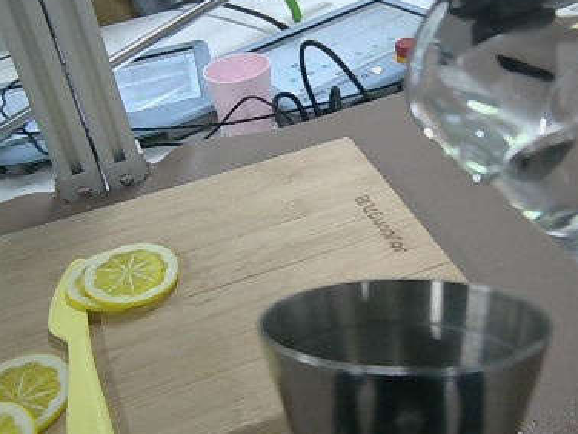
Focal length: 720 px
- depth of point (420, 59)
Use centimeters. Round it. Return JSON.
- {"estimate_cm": 14}
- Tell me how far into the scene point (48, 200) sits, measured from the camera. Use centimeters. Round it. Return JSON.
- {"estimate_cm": 58}
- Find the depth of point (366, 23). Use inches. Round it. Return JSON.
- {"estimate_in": 39}
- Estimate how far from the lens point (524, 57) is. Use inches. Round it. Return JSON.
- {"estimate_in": 5}
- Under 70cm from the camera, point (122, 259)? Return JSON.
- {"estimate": true}
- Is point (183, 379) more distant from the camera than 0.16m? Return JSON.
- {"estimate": true}
